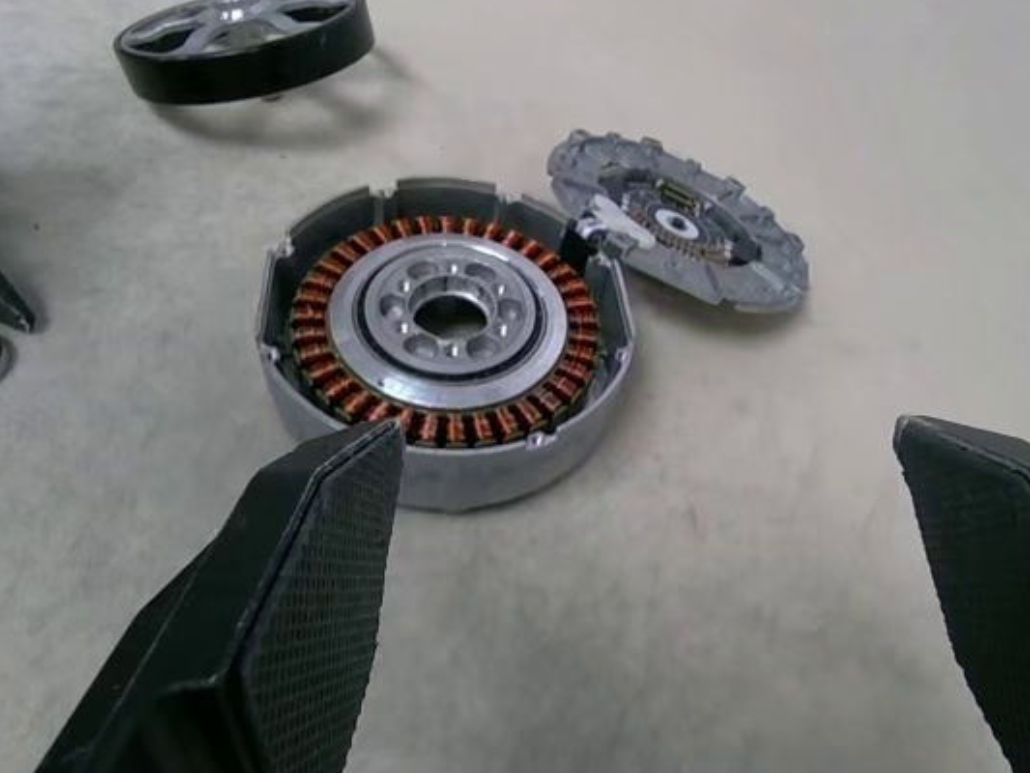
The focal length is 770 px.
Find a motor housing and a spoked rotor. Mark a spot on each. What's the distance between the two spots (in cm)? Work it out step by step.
Motor housing: pixel (447, 343), depth ≈ 17.6 cm
Spoked rotor: pixel (246, 39), depth ≈ 22.7 cm
Offset in the image plane ≈ 11.5 cm
Depth offset = 22.7 - 17.6 = 5.1 cm
Distance = √(offset in the image plane² + depth offset²) = √(11.5² + 5.1²) = 12.6 cm
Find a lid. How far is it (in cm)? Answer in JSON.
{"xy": [677, 240], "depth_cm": 22.7}
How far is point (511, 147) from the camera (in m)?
0.272
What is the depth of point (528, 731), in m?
0.150
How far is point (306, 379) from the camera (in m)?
0.168
